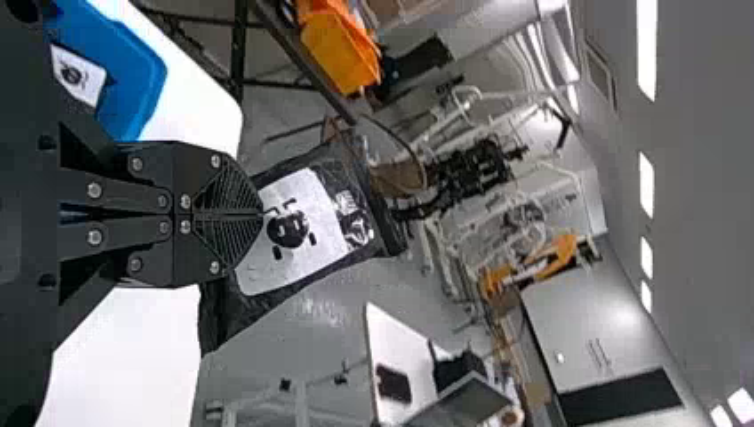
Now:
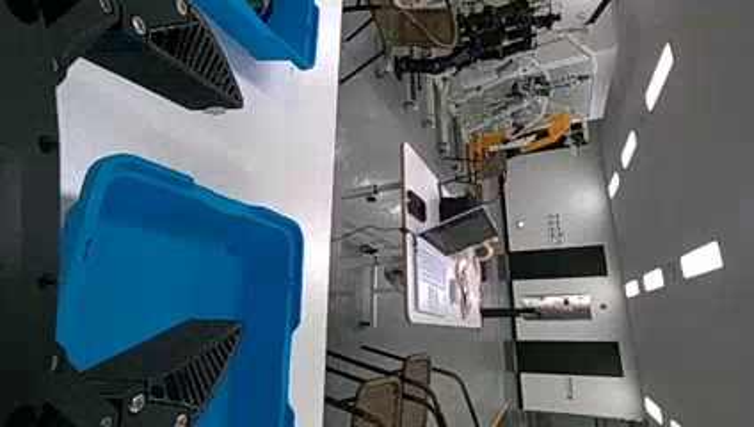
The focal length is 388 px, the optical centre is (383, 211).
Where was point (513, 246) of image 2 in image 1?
[560, 385]
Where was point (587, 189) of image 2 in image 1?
[619, 305]
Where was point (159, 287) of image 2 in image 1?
out of view
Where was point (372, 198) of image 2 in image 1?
[343, 379]
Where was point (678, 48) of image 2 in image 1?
[655, 157]
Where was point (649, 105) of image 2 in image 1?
[649, 213]
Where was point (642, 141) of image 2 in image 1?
[656, 250]
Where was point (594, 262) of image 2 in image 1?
[661, 391]
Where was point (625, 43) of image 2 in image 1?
[600, 160]
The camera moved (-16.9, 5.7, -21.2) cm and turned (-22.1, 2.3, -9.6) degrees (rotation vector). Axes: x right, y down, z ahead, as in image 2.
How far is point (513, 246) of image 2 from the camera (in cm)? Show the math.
Match in image 1: (560, 385)
Lens distortion: small
Without the rotation = (560, 385) rotated by (22.1, -2.3, 9.6) degrees = (509, 246)
Parallax in x = 509 − 513 = -4 px, too small to triangulate
Estimated depth ≈ 896.1 cm
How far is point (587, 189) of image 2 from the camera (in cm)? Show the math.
Match in image 1: (619, 305)
Lens distortion: small
Without the rotation = (619, 305) rotated by (22.1, -2.3, 9.6) degrees = (585, 188)
Parallax in x = 585 − 587 = -2 px, too small to triangulate
Estimated depth ≈ 834.3 cm
